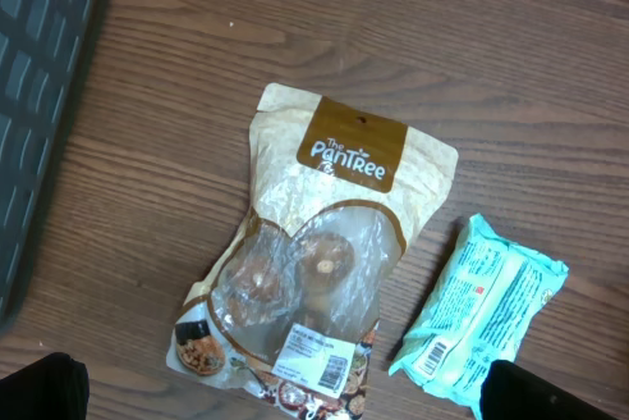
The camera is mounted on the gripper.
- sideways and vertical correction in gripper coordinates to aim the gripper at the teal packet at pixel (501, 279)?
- Move the gripper 15.2 centimeters to the right and 8.2 centimeters down.
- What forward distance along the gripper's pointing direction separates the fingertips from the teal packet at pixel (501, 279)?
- Looks like 16.9 centimeters.
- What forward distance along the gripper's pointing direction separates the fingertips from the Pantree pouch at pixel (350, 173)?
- Looks like 20.2 centimeters.
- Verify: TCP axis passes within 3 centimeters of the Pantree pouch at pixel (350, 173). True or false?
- false
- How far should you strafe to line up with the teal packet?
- Just about 15.2 centimeters to the right.
